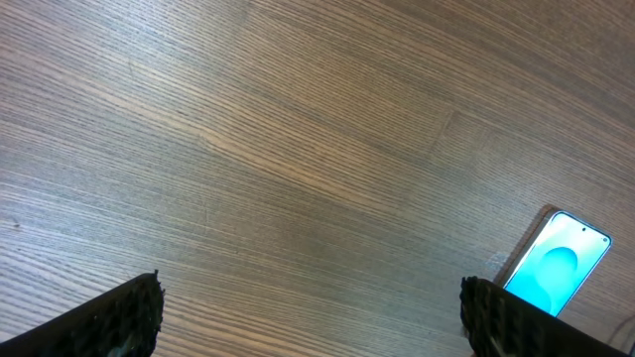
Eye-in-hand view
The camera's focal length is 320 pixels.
the phone at (568, 246) horizontal side vs hand: Right.
